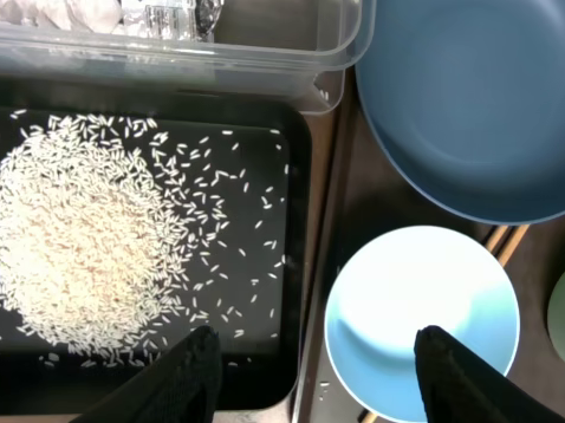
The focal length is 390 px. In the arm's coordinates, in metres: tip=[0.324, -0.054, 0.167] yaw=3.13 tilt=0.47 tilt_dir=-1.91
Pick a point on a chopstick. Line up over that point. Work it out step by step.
Chopstick: pixel (506, 249)
Where the gripper would land: (274, 254)
Gap right in the picture ≈ 0.174 m
Gap up in the picture ≈ 0.003 m
Picture right, in the arm's axes = (cos(yaw), sin(yaw)) = (cos(3.13), sin(3.13)) = (-1.000, 0.012)
Picture up, in the arm's axes = (-sin(yaw), cos(yaw)) = (-0.012, -1.000)
Move = gap right · picture right + gap up · picture up = 0.174 · (-1.000, 0.012) + 0.003 · (-0.012, -1.000) = (-0.174, -0.001) m
New position = tip + move = (0.324, -0.054) + (-0.174, -0.001) = (0.150, -0.055) m
Distance to move = √((-0.174)² + (-0.001)²) = 0.174 m
Lined up already (within 0.02 m)? 0.174 ≥ 0.02, so no
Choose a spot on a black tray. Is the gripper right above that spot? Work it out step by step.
Black tray: pixel (14, 386)
Where the gripper would land: (274, 254)
Gap right in the picture ≈ -0.162 m
Gap up in the picture ≈ -0.081 m
Picture right, in the arm's axes = (cos(yaw), sin(yaw)) = (cos(3.13), sin(3.13)) = (-1.000, 0.012)
Picture up, in the arm's axes = (-sin(yaw), cos(yaw)) = (-0.012, -1.000)
Move = gap right · picture right + gap up · picture up = -0.162 · (-1.000, 0.012) + (-0.081) · (-0.012, -1.000) = (0.163, 0.079) m
New position = tip + move = (0.324, -0.054) + (0.163, 0.079) = (0.487, 0.025) m
Distance to move = √(0.163² + 0.079²) = 0.181 m
Lined up (within 0.02 m)? 0.181 ≥ 0.02, so no
